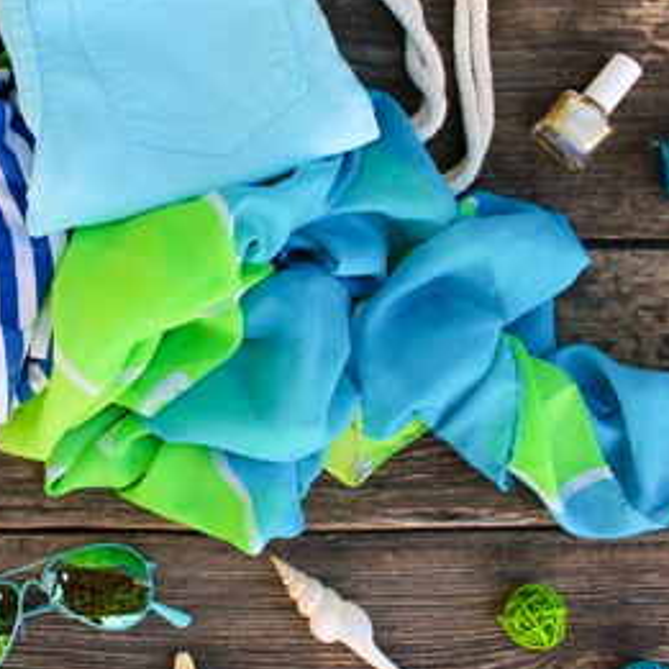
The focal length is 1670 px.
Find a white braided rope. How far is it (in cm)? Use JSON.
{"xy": [408, 11], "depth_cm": 94.2}
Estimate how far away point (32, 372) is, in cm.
89.9
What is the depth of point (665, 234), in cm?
96.7
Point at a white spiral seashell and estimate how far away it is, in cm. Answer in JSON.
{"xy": [342, 624], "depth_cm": 94.5}
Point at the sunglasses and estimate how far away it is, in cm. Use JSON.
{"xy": [60, 588], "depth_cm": 94.5}
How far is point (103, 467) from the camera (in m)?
0.913
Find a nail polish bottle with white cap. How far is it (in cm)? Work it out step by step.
Pixel: (585, 114)
Edge pixels: (552, 155), (631, 60)
Span in the image = sqrt((631 - 552)**2 + (155 - 60)**2) = 124 px
Physical span ~ 6.9 cm
Distance from the camera = focal length * physical span / span in the image = 1670 * 6.9 / 124 = 92.9 cm
